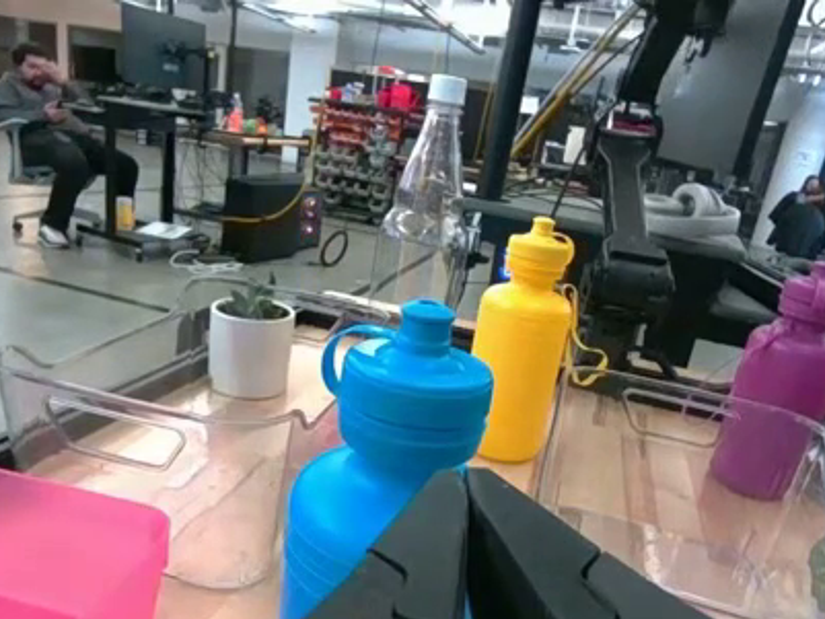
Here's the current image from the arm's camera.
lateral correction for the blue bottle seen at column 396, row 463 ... left
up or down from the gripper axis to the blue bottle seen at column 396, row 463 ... down
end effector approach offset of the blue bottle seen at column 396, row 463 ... 74 millimetres
